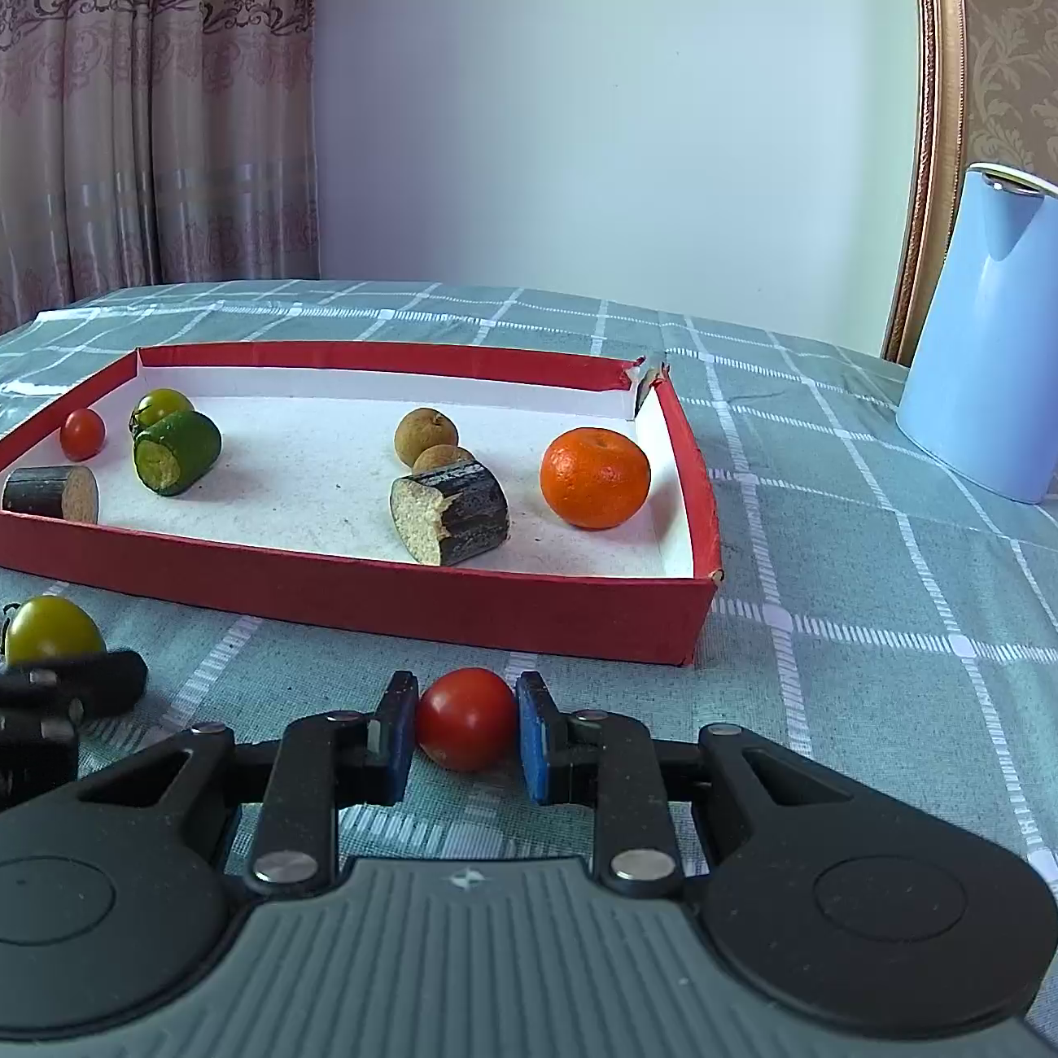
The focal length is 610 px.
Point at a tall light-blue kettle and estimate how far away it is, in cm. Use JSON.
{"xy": [976, 354], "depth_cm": 30.1}
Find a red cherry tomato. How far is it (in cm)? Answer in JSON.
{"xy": [465, 718], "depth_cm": 12.6}
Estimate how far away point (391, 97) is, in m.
1.03
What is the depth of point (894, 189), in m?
0.69
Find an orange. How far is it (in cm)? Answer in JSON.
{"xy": [596, 475], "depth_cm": 23.4}
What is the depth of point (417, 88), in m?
1.00
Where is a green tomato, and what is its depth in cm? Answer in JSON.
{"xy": [49, 626], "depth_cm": 15.2}
